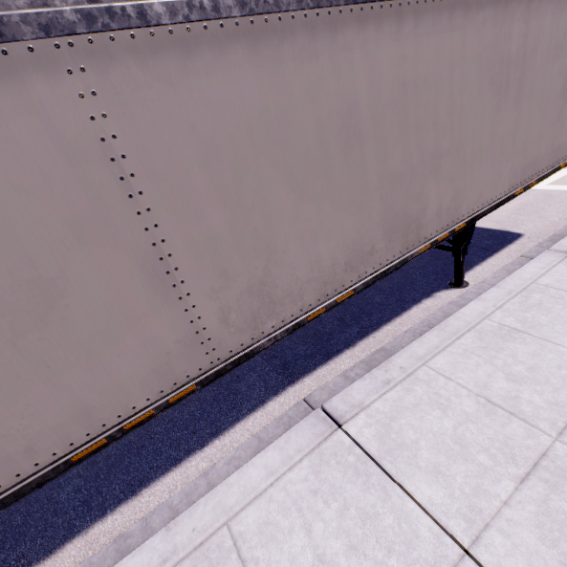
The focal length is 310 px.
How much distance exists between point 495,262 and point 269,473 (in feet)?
18.2

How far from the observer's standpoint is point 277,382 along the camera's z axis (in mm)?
4042

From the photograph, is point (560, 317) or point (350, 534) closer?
point (350, 534)

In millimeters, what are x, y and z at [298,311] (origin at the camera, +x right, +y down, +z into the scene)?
(166, 300, 3227)

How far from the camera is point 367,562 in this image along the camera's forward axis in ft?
6.66

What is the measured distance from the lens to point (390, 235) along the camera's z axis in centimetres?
363

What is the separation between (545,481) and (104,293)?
11.6 ft

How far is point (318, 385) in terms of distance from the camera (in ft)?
12.6

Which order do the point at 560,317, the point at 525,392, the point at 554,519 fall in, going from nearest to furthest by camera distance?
the point at 554,519 < the point at 525,392 < the point at 560,317

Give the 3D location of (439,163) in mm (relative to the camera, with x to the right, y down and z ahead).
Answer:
(1910, -1466, 3716)

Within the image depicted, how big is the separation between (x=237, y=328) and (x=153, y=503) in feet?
6.62

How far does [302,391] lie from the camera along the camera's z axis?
381 centimetres

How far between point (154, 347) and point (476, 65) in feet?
15.2

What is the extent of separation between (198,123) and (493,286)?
458cm

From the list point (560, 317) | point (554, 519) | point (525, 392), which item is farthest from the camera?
point (560, 317)

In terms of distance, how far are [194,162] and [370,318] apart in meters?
3.63

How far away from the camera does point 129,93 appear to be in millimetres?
1994

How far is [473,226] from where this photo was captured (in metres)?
4.81

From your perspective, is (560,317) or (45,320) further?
(560,317)

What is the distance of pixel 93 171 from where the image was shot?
2.01 meters

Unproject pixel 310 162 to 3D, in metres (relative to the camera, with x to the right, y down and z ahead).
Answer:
(0.25, -1.10, 2.80)

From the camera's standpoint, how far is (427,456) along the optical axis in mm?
2527

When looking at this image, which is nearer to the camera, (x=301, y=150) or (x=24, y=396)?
(x=24, y=396)
